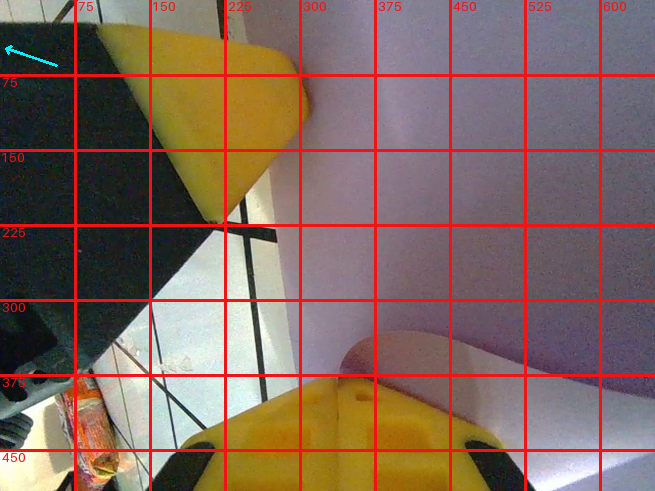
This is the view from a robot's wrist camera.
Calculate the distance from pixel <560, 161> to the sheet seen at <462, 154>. Roughly 1.5 cm.
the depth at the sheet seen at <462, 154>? Roughly 6.8 cm.
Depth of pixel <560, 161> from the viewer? Roughly 5.7 cm.
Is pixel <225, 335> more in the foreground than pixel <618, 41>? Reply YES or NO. NO.
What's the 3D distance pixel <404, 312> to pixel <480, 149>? Roughly 3.6 cm.
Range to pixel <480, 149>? Roughly 6.5 cm.
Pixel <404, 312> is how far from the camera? Roughly 8.5 cm.
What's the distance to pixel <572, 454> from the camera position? Roughly 6.5 cm.
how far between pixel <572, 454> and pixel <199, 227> Roughly 7.3 cm.
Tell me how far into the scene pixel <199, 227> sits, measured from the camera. Roughly 7.0 cm.
